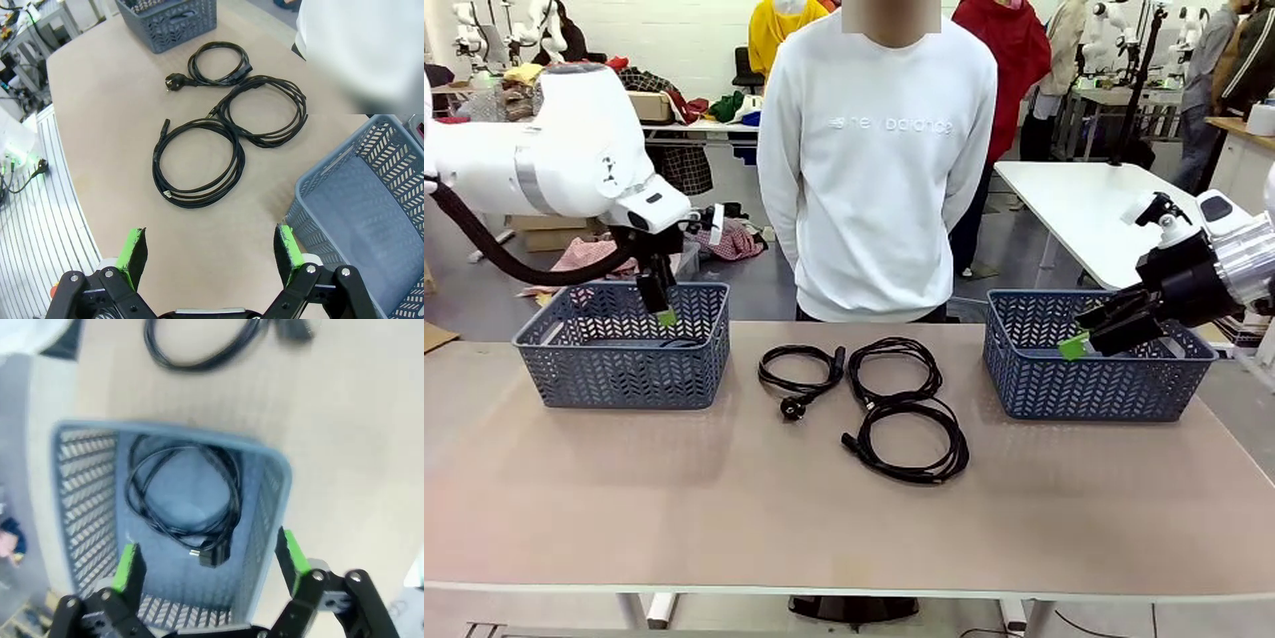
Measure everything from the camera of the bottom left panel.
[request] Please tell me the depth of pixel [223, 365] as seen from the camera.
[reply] The camera is 278 mm from pixel [223, 365].
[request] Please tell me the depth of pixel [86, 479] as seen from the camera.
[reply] The camera is 269 mm from pixel [86, 479].
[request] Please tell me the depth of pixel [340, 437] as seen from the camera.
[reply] The camera is 279 mm from pixel [340, 437].
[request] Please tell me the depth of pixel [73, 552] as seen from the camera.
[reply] The camera is 261 mm from pixel [73, 552].
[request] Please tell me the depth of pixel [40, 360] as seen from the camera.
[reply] The camera is 1234 mm from pixel [40, 360].
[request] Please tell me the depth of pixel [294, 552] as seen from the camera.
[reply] The camera is 118 mm from pixel [294, 552].
